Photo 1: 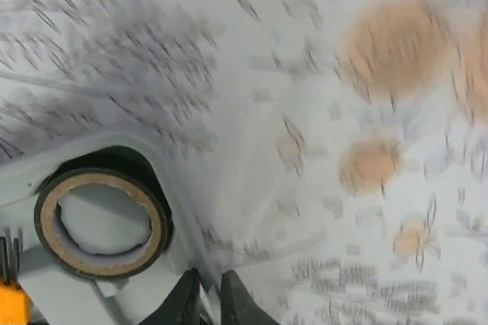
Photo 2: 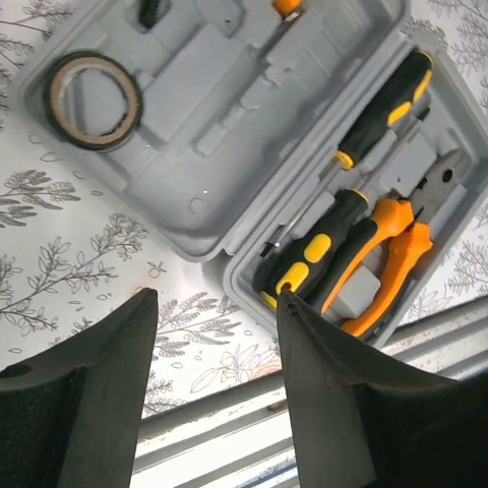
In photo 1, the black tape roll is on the left.
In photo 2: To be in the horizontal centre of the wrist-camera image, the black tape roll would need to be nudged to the right.
